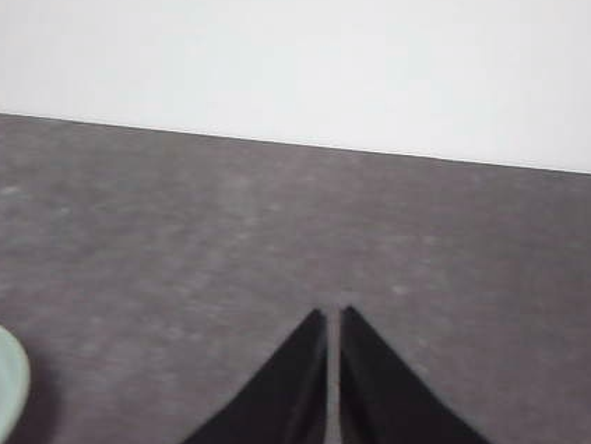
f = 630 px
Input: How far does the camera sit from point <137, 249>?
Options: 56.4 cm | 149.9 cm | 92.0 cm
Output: 56.4 cm
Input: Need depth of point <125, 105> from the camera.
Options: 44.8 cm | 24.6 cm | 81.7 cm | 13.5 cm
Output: 81.7 cm
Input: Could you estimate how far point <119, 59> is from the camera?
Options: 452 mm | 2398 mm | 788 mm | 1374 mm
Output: 788 mm
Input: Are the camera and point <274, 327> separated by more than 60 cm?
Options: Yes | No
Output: No
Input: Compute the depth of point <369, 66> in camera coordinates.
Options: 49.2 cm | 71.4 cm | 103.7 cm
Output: 71.4 cm
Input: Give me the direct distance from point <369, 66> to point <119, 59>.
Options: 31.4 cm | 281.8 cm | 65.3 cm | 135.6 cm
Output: 31.4 cm
